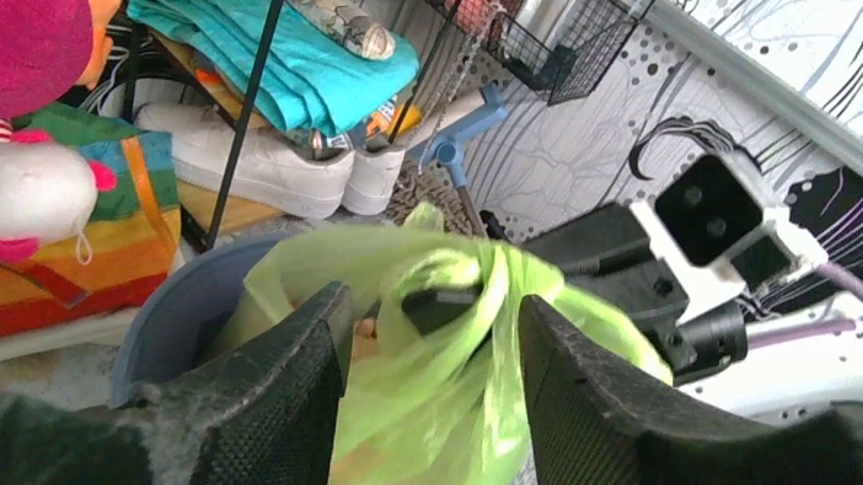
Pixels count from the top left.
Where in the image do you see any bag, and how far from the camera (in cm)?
(427, 423), 20.1 centimeters
